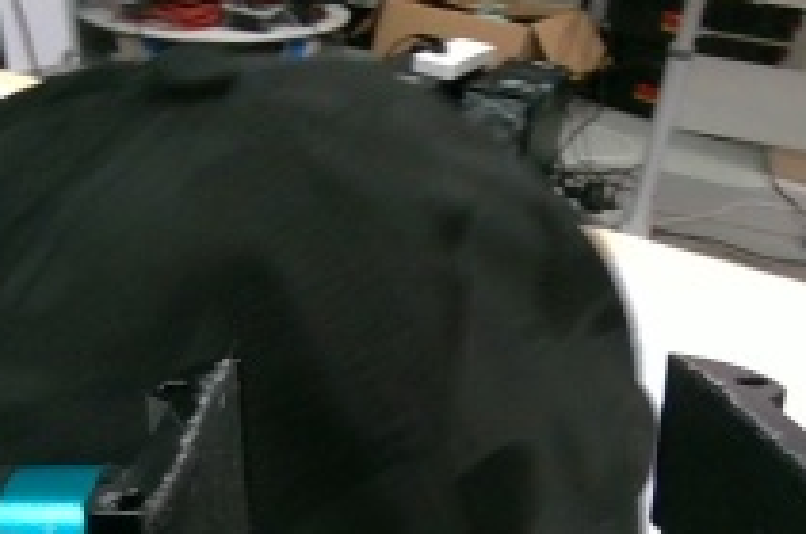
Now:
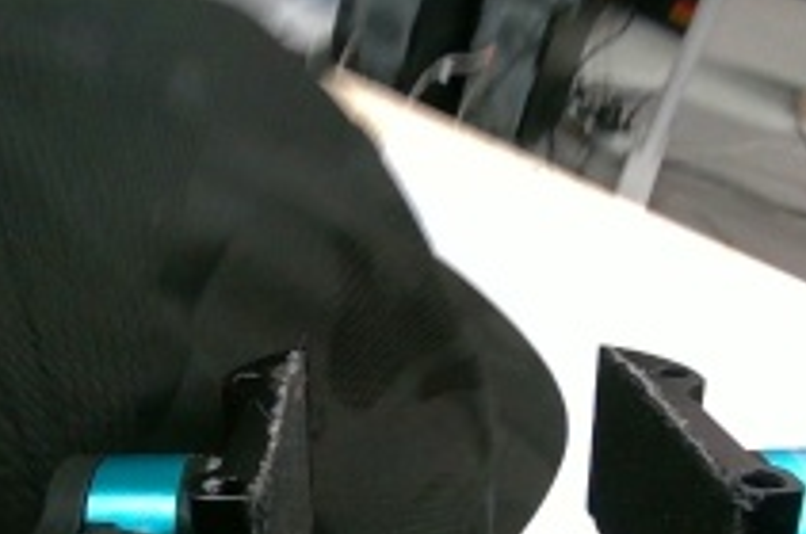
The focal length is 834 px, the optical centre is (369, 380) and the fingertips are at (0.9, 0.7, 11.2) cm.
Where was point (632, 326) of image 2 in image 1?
[689, 338]
